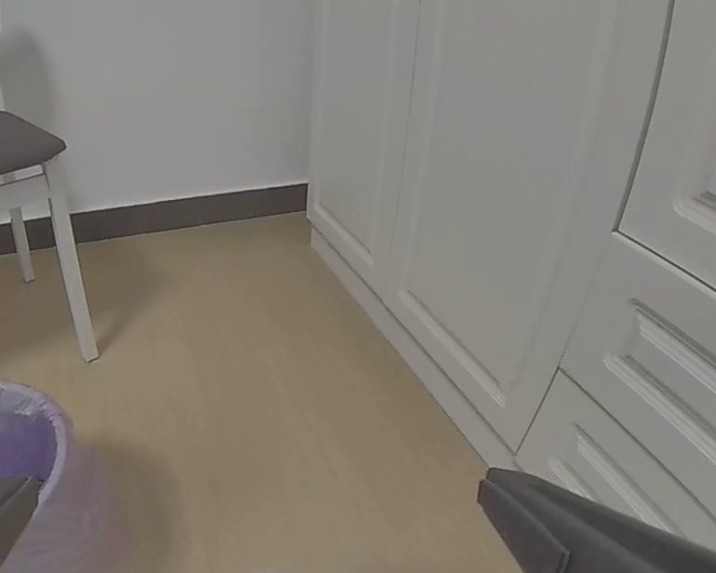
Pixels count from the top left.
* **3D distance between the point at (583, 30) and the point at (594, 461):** 48 centimeters
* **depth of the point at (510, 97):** 57 centimeters
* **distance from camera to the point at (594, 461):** 55 centimeters
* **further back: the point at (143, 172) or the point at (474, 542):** The point at (143, 172)
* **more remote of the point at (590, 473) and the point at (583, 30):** The point at (590, 473)
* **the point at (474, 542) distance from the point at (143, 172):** 111 centimeters
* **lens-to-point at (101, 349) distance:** 86 centimeters
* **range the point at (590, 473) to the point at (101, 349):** 85 centimeters
